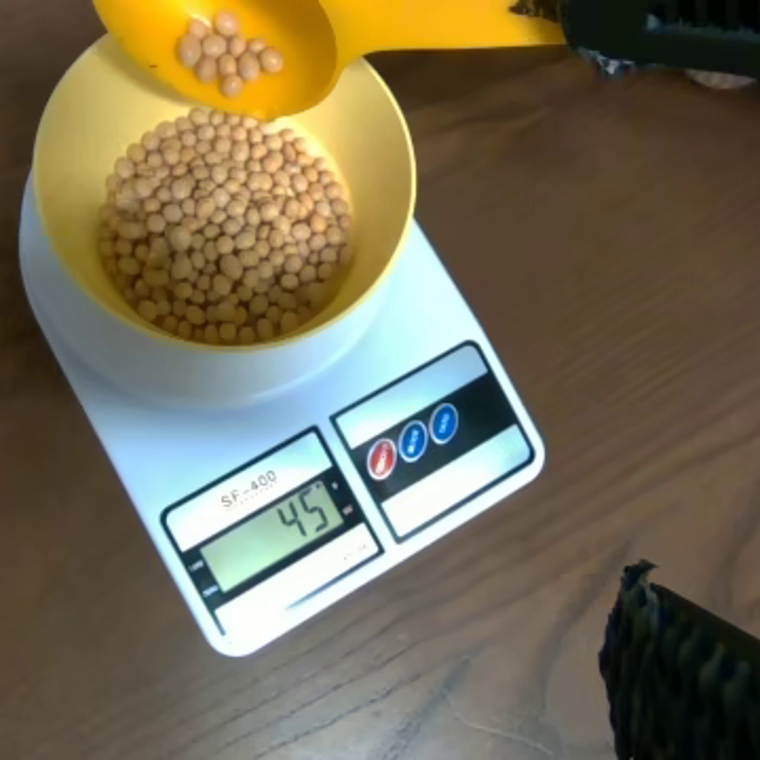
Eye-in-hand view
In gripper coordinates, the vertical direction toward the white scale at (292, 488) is down.
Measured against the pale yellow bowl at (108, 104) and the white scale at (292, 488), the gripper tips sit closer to the white scale.
